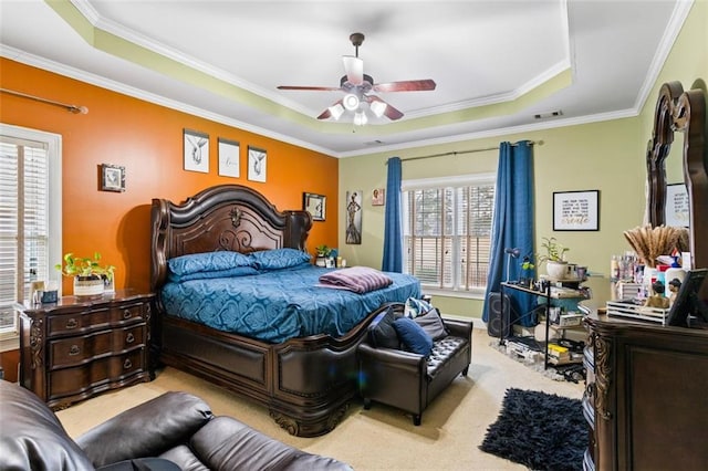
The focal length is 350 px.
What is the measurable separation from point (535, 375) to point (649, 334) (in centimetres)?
240

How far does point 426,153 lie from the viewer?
555 cm

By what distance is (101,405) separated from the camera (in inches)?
111

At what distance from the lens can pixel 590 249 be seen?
4.34 meters

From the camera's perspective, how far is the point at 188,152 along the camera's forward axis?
13.8ft

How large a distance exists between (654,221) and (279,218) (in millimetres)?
4198

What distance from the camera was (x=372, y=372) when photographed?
271 centimetres

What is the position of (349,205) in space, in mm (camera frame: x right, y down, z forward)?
(-92, -560, 6406)

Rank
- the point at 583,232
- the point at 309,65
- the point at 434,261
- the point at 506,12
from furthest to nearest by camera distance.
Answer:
the point at 434,261 > the point at 583,232 > the point at 309,65 > the point at 506,12

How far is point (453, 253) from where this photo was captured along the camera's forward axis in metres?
5.39

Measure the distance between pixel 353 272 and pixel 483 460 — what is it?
5.83 ft

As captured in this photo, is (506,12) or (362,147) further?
(362,147)

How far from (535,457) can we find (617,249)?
10.3 feet

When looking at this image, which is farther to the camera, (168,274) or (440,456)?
(168,274)

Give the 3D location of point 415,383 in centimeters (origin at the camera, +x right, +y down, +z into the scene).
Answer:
(44, 106, 249)

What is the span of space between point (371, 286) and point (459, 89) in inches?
105

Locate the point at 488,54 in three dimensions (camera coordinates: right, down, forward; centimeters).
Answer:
(129, -173, 333)

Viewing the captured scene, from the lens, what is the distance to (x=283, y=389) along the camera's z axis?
2.54 metres

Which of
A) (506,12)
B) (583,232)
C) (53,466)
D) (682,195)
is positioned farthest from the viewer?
(583,232)

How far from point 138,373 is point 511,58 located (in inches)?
183

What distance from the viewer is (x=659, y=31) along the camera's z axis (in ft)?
8.15

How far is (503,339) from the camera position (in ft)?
14.2

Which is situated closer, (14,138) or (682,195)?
(682,195)
